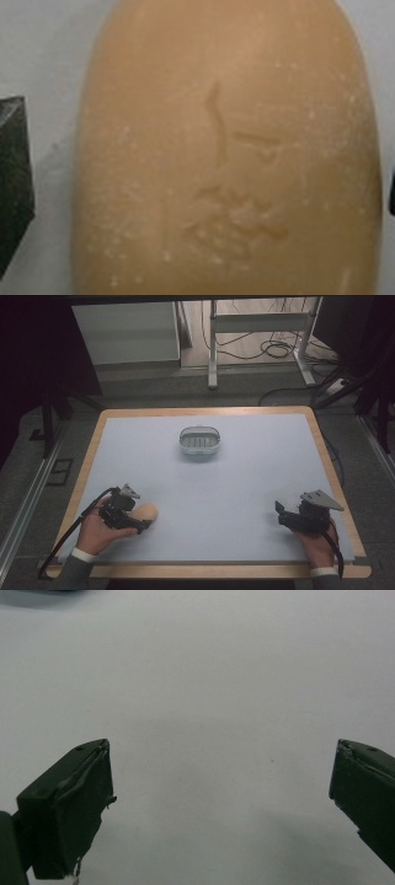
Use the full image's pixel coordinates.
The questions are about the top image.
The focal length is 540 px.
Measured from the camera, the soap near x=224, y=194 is 8.4cm away.
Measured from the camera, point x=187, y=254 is 8.3cm away.
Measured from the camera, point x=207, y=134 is 8.5cm away.
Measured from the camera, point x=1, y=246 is 8.7cm away.
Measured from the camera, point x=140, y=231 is 8.4cm away.
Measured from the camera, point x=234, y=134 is 8.6cm away.
